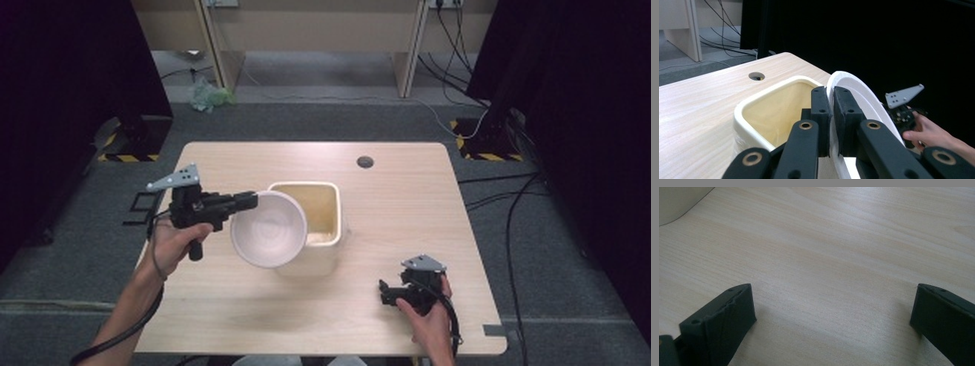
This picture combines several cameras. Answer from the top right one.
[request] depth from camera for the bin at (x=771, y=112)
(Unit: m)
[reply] Around 0.275 meters.
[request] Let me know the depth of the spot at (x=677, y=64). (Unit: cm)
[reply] Around 145.6 centimeters.
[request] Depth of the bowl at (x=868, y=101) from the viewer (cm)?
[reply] Around 19.8 centimeters.
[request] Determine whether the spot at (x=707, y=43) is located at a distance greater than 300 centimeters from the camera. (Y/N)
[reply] N.
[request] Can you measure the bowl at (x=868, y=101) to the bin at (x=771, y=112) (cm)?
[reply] Around 16.2 centimeters.
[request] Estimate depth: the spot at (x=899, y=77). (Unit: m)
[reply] Around 0.949 meters.
